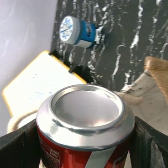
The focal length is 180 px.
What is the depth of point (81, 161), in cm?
9.9
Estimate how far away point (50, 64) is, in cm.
55.4
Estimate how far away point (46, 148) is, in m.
0.10
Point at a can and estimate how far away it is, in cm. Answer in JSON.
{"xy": [83, 147], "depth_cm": 9.5}
